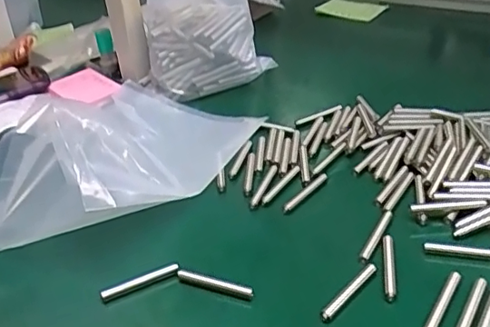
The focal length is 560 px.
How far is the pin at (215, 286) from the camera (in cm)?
39.8
